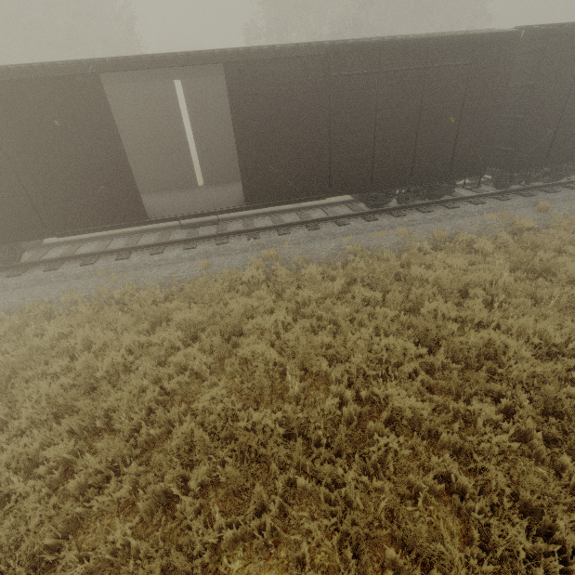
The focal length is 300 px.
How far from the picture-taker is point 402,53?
7.60 m

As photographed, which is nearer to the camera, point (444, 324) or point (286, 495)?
point (286, 495)

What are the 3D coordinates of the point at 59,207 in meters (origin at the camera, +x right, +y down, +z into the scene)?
(-5.97, -2.09, 7.77)

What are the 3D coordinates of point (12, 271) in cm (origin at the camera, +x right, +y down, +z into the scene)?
(-840, -48, 904)

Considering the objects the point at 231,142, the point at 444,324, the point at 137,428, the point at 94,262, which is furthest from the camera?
the point at 231,142

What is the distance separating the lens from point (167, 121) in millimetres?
10108

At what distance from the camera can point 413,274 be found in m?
7.69

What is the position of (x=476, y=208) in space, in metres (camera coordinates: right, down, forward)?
(6.70, -2.78, 10.54)

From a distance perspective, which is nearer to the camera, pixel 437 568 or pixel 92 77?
pixel 437 568

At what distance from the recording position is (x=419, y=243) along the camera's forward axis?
8963mm

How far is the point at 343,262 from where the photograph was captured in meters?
8.77

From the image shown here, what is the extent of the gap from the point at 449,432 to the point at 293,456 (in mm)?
2372

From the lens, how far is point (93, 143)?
23.7ft

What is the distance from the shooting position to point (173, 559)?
10.7 feet

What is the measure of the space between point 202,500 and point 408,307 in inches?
205

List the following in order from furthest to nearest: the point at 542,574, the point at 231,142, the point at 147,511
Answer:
the point at 231,142 → the point at 147,511 → the point at 542,574

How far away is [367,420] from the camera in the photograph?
15.8 feet

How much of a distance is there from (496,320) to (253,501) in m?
5.44

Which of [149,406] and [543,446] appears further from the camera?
[149,406]

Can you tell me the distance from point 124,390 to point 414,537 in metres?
4.73

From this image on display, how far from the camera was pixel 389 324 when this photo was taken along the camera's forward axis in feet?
20.7

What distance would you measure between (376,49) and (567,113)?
22.4 feet
